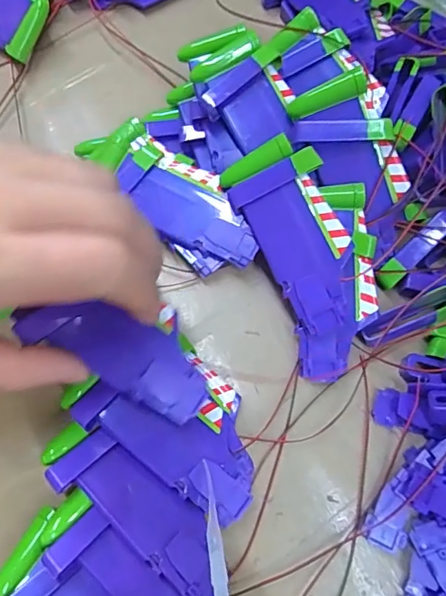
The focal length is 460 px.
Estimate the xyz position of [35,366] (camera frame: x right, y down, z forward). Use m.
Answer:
(-0.067, 0.024, 0.168)

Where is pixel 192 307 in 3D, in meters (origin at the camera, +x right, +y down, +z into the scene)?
(-0.015, 0.005, 0.238)

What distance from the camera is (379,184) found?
0.22 m

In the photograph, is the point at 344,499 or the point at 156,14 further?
the point at 156,14

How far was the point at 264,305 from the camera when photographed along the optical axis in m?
0.24

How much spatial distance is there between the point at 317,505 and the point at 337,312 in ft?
0.28

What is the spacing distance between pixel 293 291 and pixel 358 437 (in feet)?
0.24

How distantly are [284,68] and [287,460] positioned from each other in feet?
0.63

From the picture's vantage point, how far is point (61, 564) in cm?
18.1

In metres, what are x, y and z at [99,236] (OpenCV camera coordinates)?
(-0.039, -0.019, 0.146)

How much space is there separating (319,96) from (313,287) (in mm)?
90

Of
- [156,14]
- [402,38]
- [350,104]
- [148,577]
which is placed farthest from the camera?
[156,14]

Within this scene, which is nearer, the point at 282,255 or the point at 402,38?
the point at 282,255

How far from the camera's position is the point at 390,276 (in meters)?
0.23

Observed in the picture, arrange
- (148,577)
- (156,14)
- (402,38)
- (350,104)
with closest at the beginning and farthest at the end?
(148,577), (350,104), (402,38), (156,14)

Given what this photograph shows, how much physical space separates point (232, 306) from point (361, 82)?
0.399 ft

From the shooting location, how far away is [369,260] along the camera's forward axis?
21.6cm

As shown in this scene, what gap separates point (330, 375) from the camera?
21.7cm

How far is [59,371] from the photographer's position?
0.17 m

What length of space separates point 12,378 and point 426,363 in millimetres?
176

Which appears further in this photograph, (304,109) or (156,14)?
(156,14)

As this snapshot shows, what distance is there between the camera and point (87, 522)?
191mm

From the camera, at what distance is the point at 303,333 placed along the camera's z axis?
0.724 feet
